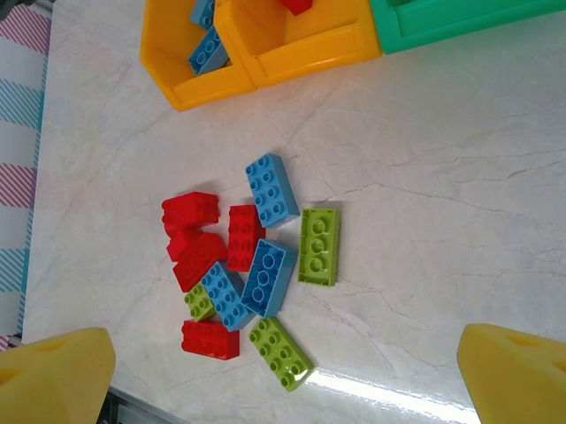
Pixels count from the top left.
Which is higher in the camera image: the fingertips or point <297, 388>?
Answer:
The fingertips
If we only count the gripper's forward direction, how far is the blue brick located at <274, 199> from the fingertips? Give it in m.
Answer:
Around 0.219 meters
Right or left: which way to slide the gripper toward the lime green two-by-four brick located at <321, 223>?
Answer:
Right
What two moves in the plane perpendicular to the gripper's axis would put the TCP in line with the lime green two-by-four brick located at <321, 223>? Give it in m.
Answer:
0.033 meters to the right; 0.064 meters down
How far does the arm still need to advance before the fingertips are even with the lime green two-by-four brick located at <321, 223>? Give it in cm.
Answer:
Around 19.1 centimeters
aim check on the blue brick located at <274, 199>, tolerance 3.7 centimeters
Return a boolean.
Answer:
False
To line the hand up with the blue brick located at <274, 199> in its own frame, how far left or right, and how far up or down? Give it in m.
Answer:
0.006 meters to the left; 0.055 meters down
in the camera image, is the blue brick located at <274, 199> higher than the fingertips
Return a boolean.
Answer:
True
